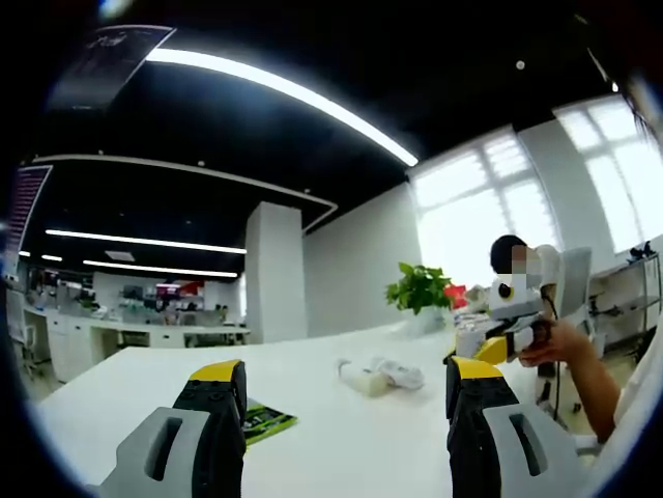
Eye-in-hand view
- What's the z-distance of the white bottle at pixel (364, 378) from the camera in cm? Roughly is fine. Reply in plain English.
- Relative to the camera, the white bottle at pixel (364, 378) sits at a depth of 35cm.
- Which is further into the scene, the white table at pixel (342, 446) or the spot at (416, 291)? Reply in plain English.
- Comparing the spot at (416, 291) and the white table at pixel (342, 446), the more distant object is the spot at (416, 291).
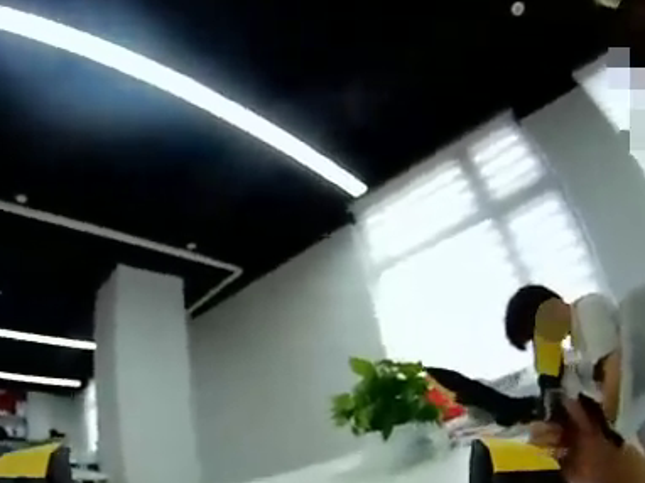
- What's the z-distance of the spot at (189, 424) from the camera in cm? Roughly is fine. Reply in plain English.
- Relative to the camera, the spot at (189, 424) sits at a depth of 262cm.
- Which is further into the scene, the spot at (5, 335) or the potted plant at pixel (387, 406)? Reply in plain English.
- Comparing the potted plant at pixel (387, 406) and the spot at (5, 335), the more distant object is the spot at (5, 335).
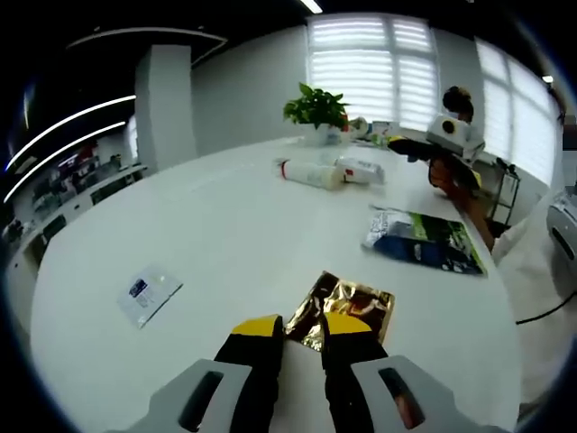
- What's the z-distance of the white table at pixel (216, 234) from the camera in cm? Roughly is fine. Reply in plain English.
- Relative to the camera, the white table at pixel (216, 234) sits at a depth of 22cm.
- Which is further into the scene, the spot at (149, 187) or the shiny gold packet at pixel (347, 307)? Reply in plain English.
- Comparing the shiny gold packet at pixel (347, 307) and the spot at (149, 187), the more distant object is the spot at (149, 187).
